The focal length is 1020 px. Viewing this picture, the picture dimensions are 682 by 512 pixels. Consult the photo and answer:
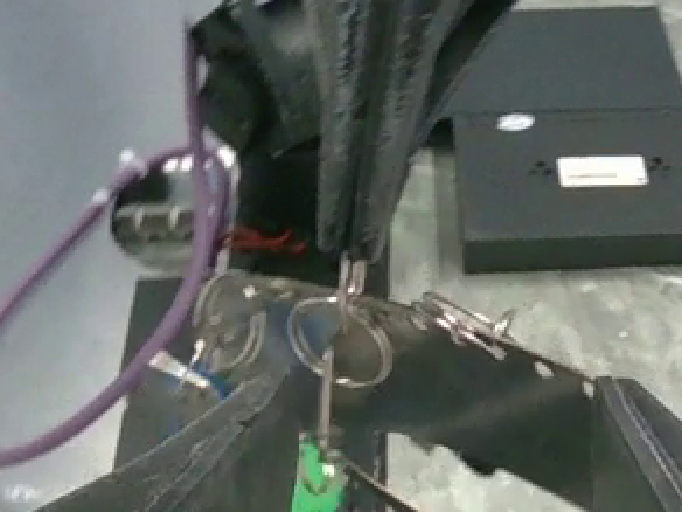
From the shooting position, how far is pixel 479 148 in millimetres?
558

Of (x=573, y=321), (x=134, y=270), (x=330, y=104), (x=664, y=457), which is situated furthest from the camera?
(x=134, y=270)

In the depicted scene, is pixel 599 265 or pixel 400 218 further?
pixel 400 218

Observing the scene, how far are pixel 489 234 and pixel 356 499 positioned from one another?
15.2 centimetres

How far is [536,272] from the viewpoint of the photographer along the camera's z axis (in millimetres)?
527

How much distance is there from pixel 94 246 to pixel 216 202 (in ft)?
0.22

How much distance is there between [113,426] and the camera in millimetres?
481

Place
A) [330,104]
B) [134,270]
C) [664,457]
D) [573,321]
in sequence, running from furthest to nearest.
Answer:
[134,270]
[573,321]
[330,104]
[664,457]

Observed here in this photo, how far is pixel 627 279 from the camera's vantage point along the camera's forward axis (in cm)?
51.9

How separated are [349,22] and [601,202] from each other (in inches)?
14.96

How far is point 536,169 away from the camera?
1.785 ft

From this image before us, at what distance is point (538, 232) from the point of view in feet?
1.69

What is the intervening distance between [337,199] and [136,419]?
32.5cm

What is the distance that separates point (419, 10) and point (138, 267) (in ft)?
1.30

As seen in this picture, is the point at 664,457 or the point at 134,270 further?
the point at 134,270

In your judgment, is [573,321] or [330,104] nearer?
[330,104]

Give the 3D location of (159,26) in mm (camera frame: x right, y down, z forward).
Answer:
(-115, -149, 686)

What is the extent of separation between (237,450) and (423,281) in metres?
0.42

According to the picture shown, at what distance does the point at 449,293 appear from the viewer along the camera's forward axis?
522mm

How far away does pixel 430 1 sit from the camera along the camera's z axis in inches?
6.59

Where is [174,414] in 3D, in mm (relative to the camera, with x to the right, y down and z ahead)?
(-75, 73, 482)

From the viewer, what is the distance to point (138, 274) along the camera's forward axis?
21.33 inches

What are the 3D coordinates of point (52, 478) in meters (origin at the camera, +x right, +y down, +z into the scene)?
(-0.125, 0.098, 0.466)
